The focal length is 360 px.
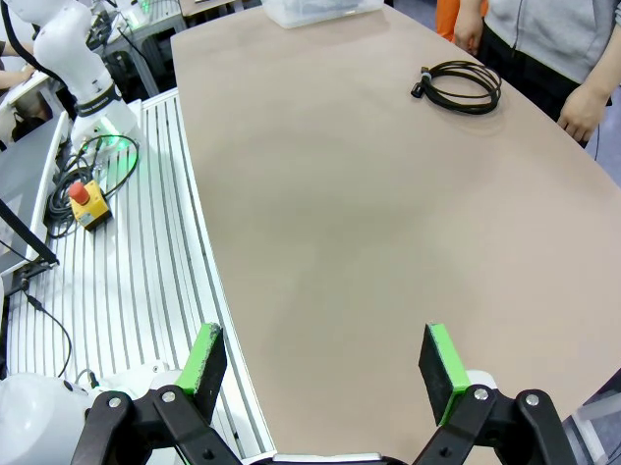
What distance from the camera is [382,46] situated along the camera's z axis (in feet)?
2.24

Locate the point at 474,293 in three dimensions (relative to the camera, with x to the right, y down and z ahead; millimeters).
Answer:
(179, 67, 357)

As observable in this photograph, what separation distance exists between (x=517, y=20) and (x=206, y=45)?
0.75 metres

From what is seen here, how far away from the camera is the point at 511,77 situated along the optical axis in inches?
27.15

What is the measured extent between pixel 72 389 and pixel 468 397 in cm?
38.0

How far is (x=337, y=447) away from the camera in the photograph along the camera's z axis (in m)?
0.29

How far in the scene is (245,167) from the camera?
512 mm

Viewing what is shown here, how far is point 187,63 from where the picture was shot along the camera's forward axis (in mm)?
759

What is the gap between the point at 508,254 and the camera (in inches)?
14.86

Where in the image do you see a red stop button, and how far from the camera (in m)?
(81, 197), 0.632 m

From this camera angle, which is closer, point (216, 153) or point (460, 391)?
point (460, 391)

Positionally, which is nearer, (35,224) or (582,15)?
(582,15)

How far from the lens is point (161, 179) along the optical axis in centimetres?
74.5

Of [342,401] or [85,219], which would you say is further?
[85,219]

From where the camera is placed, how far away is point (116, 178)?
0.77 metres

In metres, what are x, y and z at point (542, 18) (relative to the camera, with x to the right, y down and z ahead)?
(0.468, -0.437, 0.512)

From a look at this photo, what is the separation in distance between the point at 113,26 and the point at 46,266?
62.68 inches

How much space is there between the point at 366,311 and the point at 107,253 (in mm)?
549
